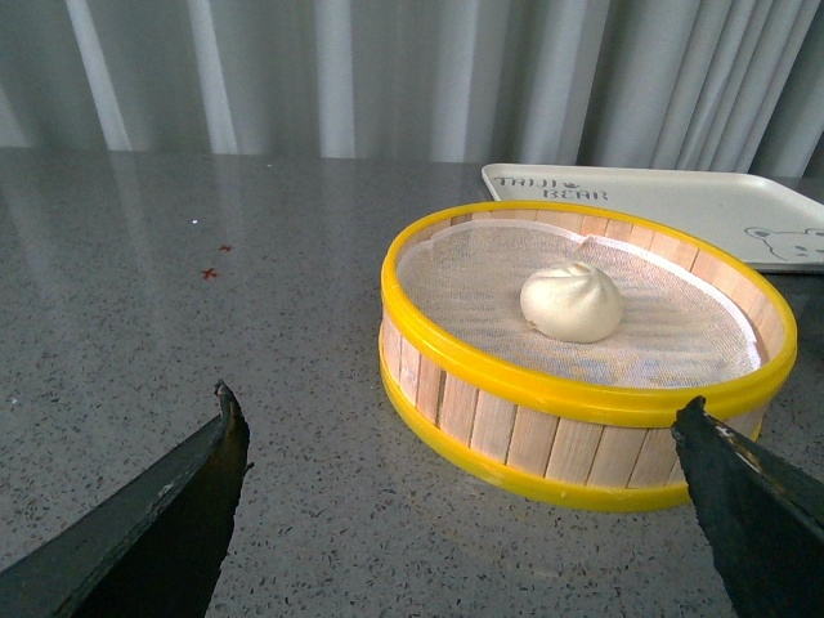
Input: Sideways and up-down adjustment to point the claw at the steamer basket near (580,444) (m)?
Output: Move the gripper 0.061 meters right and 0.082 meters down.
Input: How far must I push the gripper forward so the fingertips line up with the steamer basket near (580,444) (m)?
Output: 0.079 meters more.
